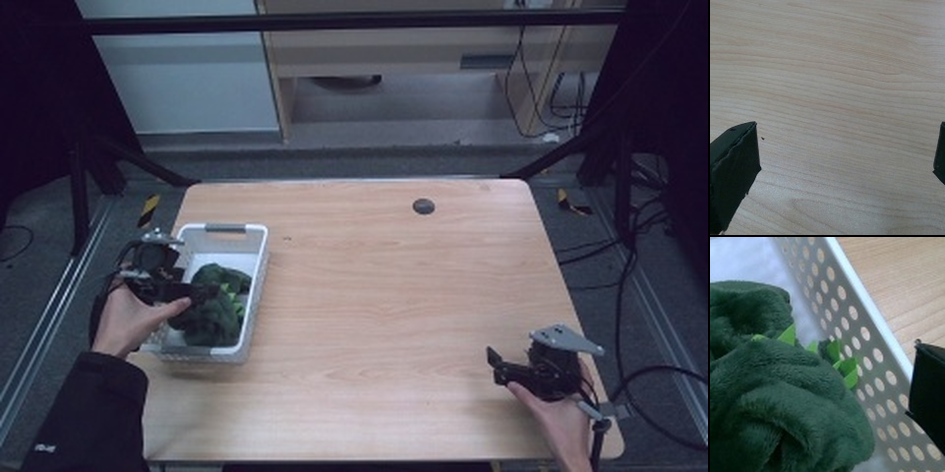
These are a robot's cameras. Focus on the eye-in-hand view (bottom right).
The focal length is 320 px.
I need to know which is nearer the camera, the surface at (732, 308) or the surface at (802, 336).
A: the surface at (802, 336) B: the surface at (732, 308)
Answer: B
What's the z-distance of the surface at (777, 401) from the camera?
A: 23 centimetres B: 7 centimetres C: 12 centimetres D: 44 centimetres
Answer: C
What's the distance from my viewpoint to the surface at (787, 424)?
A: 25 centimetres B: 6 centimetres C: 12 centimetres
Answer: C
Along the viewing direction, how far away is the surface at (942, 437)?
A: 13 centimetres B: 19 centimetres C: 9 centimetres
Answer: C
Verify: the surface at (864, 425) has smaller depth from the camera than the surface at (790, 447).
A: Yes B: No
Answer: B
